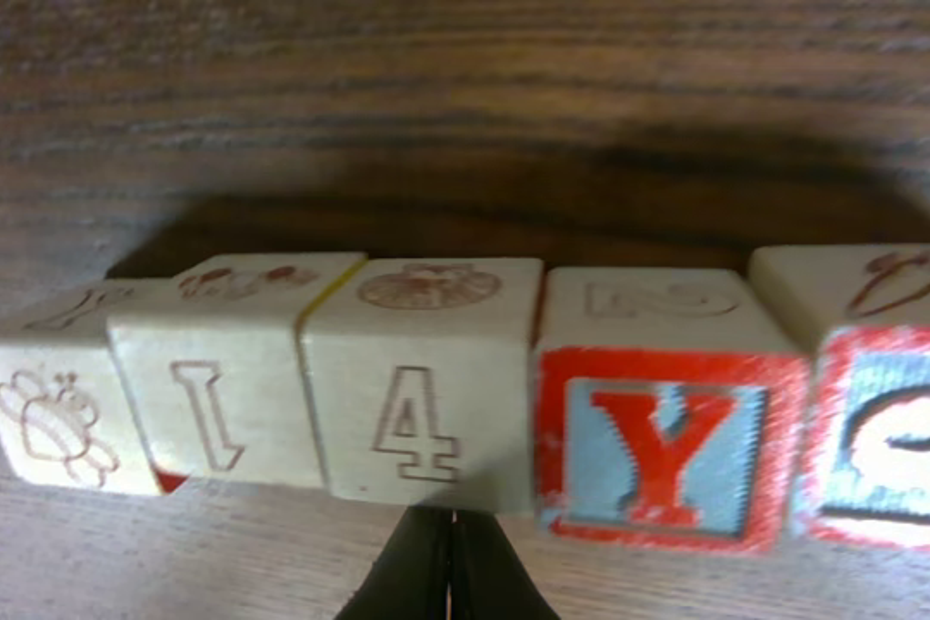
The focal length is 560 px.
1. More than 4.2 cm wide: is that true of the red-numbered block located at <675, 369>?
nope
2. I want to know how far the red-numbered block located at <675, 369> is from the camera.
6.4 cm
